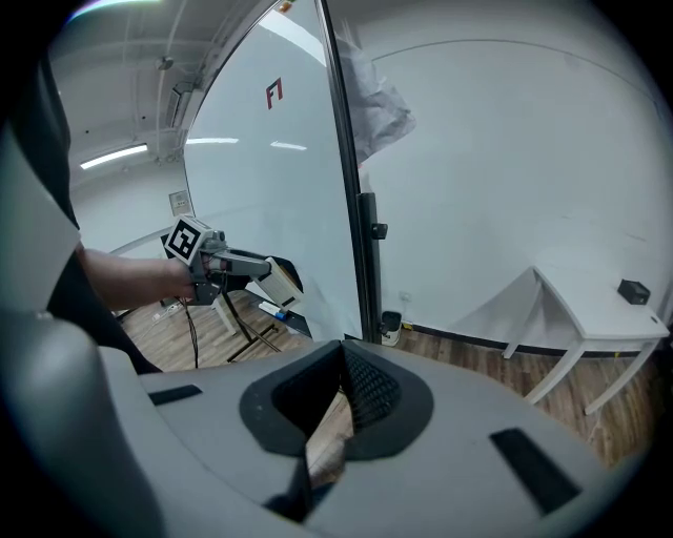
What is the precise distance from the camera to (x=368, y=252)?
24.2 cm

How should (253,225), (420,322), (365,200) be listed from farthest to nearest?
(420,322), (253,225), (365,200)

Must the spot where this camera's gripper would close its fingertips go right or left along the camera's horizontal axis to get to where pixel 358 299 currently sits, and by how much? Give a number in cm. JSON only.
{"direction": "right", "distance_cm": 4.5}

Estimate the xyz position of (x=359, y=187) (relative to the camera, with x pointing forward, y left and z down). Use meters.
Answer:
(0.224, -0.030, -0.118)

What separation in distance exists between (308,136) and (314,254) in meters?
0.22

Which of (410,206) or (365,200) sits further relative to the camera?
(410,206)

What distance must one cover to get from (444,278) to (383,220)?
0.62 metres

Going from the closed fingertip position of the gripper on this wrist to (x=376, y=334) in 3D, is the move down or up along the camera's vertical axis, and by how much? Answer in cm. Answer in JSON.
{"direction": "down", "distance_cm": 9.3}

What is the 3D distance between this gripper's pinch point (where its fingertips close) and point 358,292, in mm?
200

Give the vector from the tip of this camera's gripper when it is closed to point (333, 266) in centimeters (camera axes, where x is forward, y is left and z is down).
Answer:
(20.5, 0.4, -5.2)

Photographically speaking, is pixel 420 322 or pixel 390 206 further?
pixel 420 322

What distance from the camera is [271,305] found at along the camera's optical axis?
0.54m

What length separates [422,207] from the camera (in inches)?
36.65

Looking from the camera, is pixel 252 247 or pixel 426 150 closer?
pixel 252 247

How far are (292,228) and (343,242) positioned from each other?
0.13 metres

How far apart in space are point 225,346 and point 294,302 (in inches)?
69.69

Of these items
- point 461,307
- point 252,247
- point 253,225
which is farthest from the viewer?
point 461,307

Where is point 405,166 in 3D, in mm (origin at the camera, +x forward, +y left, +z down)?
(878, -423, -637)

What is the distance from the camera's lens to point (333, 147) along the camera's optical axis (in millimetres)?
212

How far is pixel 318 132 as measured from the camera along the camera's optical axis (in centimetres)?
21.3

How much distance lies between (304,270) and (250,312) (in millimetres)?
1978

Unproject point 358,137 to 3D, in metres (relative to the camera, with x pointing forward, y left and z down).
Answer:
(0.212, -0.030, -0.206)

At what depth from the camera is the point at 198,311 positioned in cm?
204.7

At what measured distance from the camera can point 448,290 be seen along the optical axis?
1.03m

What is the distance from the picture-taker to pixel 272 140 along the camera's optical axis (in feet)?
0.86

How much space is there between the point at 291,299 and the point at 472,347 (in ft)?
5.00

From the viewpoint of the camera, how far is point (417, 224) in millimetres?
987
